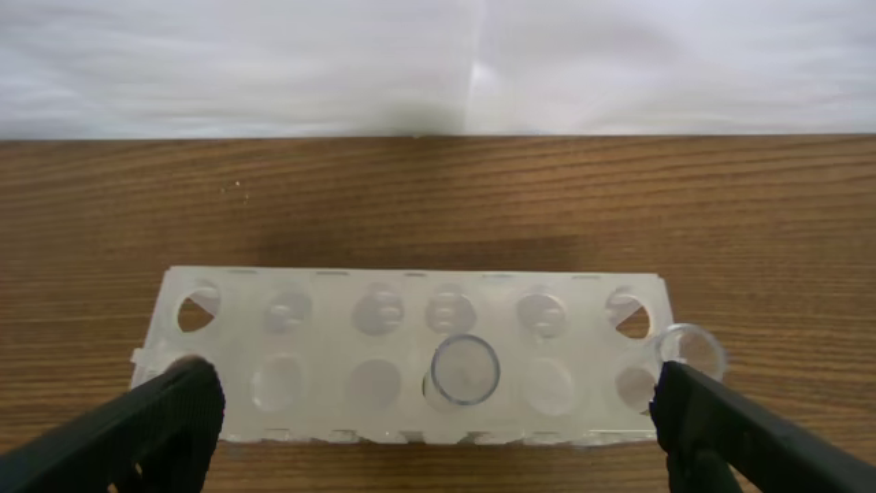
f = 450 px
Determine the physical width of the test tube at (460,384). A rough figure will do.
~2 cm

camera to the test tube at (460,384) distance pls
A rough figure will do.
~15 cm

